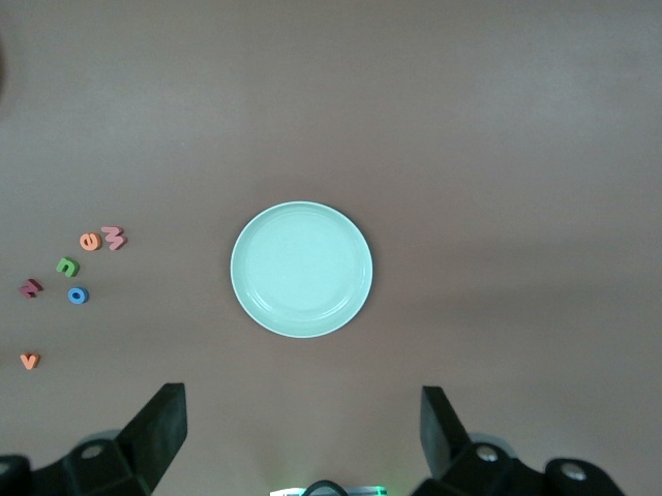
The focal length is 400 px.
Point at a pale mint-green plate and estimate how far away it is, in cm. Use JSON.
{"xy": [302, 260], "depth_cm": 57.8}
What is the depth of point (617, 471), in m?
0.642
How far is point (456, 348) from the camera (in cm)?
60.7
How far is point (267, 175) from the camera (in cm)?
55.7
